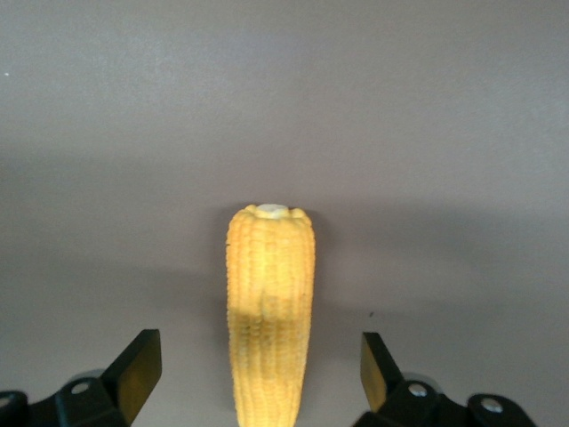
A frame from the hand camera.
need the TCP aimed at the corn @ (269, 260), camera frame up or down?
Up
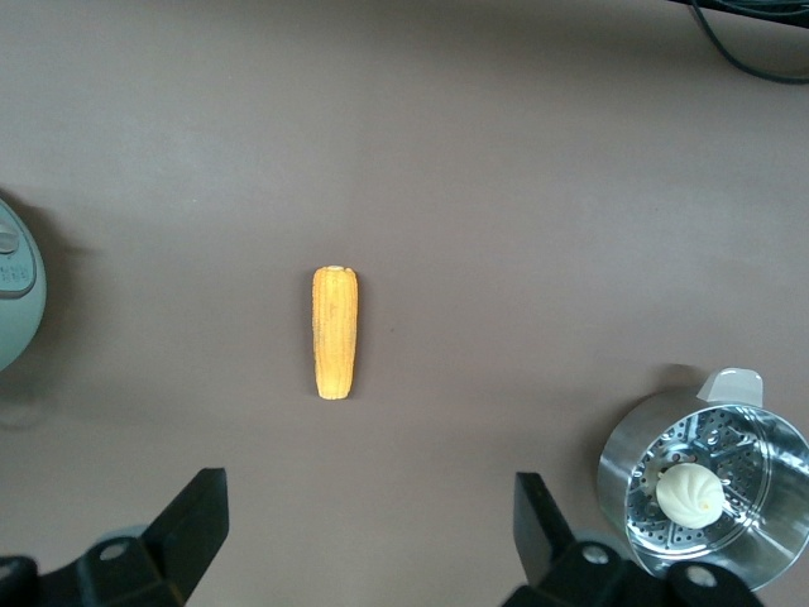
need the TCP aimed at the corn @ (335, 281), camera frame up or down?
Up
